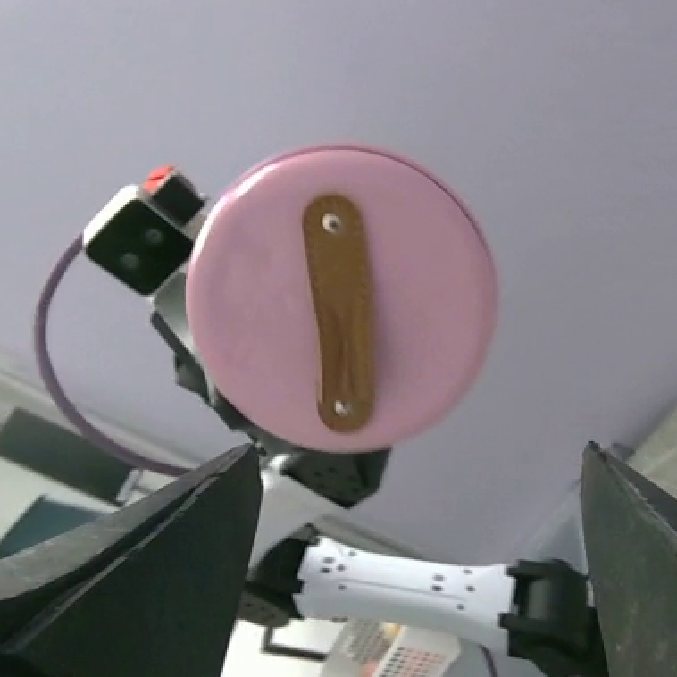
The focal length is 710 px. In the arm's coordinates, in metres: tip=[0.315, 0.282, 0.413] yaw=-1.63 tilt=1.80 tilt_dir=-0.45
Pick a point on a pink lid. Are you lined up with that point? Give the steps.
Pink lid: at (247, 275)
Going straight down, the gripper lands: right of the picture
Gap right in the picture ≈ -0.021 m
Gap up in the picture ≈ 0.094 m
Picture right, in the arm's axes = (cos(yaw), sin(yaw)) = (cos(-1.63), sin(-1.63)) = (-0.059, -0.998)
Picture up, in the arm's axes = (-sin(yaw), cos(yaw)) = (0.998, -0.059)
Move = gap right × picture right + gap up × picture up = -0.021 × (-0.059, -0.998) + 0.094 × (0.998, -0.059) = (0.095, 0.015) m
Target = tip + move = (0.315, 0.282) + (0.095, 0.015) = (0.410, 0.297) m
Length of the move = √(0.095² + 0.015²) = 0.096 m
Lined up (within 0.02 m)? 0.096 ≥ 0.02, so no
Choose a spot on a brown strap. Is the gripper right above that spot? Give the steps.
Brown strap: at (340, 272)
Going straight down, the gripper lands: right of the picture
Gap right in the picture ≈ -0.002 m
Gap up in the picture ≈ 0.091 m
Picture right, in the arm's axes = (cos(yaw), sin(yaw)) = (cos(-1.63), sin(-1.63)) = (-0.059, -0.998)
Picture up, in the arm's axes = (-sin(yaw), cos(yaw)) = (0.998, -0.059)
Move = gap right × picture right + gap up × picture up = -0.002 × (-0.059, -0.998) + 0.091 × (0.998, -0.059) = (0.091, -0.003) m
Target = tip + move = (0.315, 0.282) + (0.091, -0.003) = (0.406, 0.279) m
Length of the move = √(0.091² + (-0.003)²) = 0.091 m
Lined up (within 0.02 m)? 0.091 ≥ 0.02, so no
